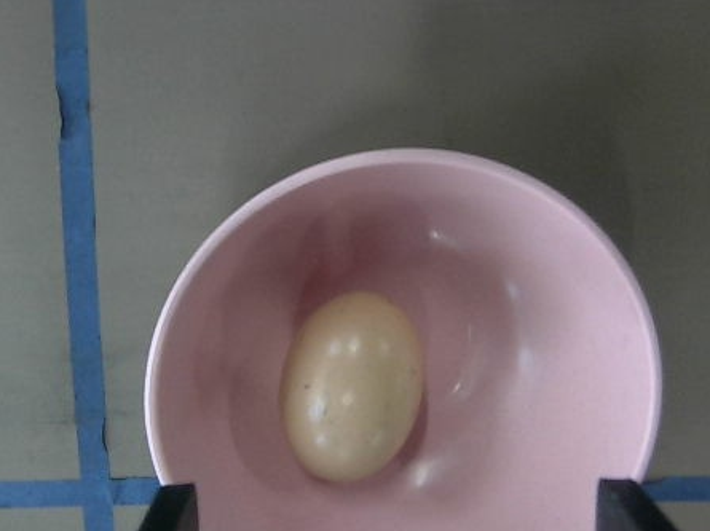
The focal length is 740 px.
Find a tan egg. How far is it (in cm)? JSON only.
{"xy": [353, 367], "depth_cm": 21.3}
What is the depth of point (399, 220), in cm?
22.0
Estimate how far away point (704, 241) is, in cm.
24.1
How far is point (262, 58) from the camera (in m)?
0.225
